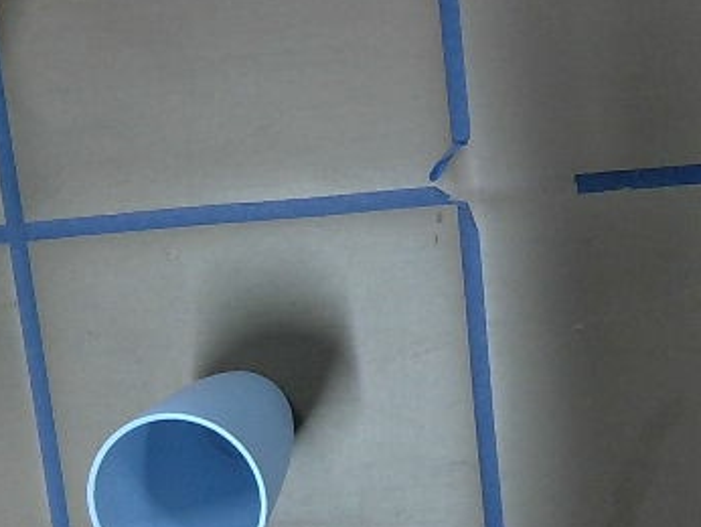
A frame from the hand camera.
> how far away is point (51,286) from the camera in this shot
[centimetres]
52.3 centimetres.
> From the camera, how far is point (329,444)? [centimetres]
51.5 centimetres.
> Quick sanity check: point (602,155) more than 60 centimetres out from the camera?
No.
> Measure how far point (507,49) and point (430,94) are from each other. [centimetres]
4.5 centimetres.
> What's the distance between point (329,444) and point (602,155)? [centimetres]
21.2 centimetres.
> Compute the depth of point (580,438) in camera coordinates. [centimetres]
49.0 centimetres.
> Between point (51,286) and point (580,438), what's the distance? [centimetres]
29.3 centimetres.
